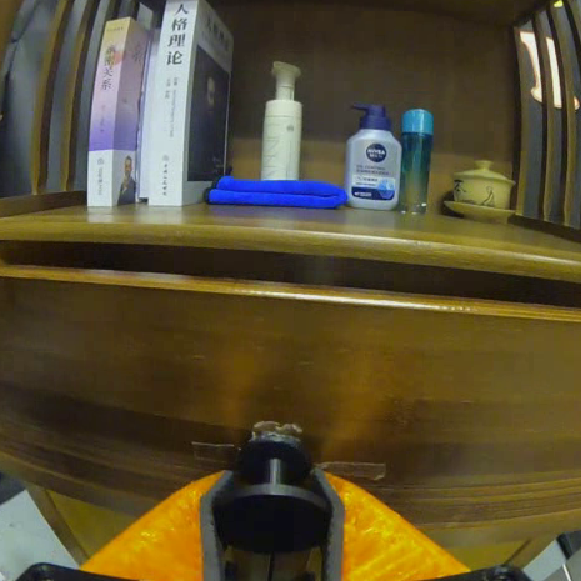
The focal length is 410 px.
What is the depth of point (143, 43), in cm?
31.1
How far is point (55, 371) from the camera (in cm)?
15.2
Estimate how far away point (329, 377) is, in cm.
13.4
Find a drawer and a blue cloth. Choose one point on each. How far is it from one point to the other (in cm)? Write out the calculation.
Drawer: pixel (531, 417), depth ≈ 13.1 cm
Blue cloth: pixel (276, 193), depth ≈ 38.0 cm
Gap in the image plane ≈ 20.8 cm
Depth gap = 38.0 − 13.1 = 24.9 cm
Straight-line distance = √(gap in the image plane² + depth gap²) = √(20.8² + 24.9²) = 32.4 cm
